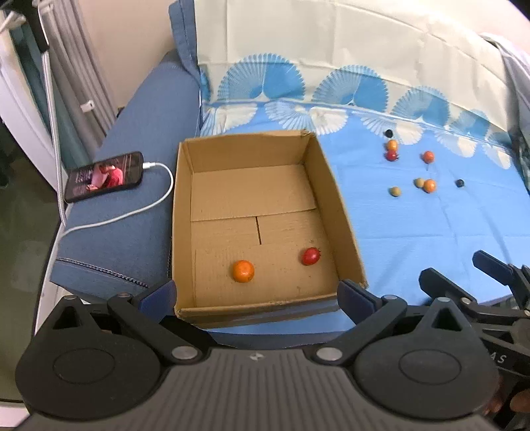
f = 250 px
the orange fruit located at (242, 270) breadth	1.6 inches
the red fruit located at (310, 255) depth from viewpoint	17.0 inches
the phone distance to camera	14.4 inches
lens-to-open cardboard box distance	16.9 inches
